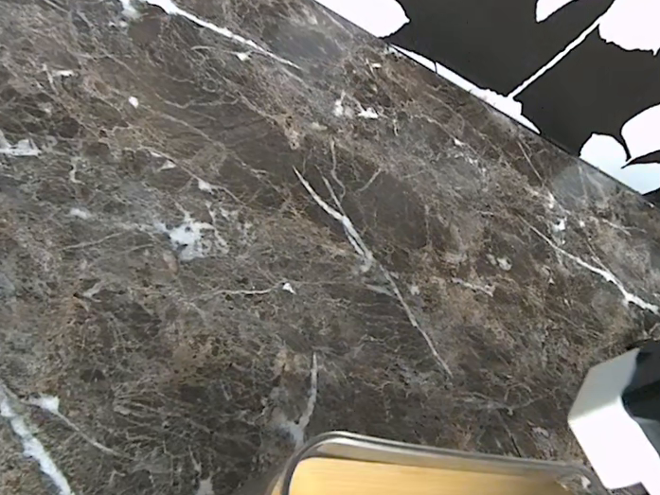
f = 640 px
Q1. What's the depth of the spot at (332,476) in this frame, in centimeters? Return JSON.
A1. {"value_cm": 24.6}

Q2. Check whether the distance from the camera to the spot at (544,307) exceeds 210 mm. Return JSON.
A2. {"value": true}

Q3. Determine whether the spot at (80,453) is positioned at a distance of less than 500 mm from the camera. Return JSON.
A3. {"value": true}

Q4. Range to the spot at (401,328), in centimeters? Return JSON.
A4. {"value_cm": 42.3}

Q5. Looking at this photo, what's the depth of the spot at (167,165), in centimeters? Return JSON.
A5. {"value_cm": 38.7}

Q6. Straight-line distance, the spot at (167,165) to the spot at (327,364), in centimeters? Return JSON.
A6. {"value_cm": 14.3}

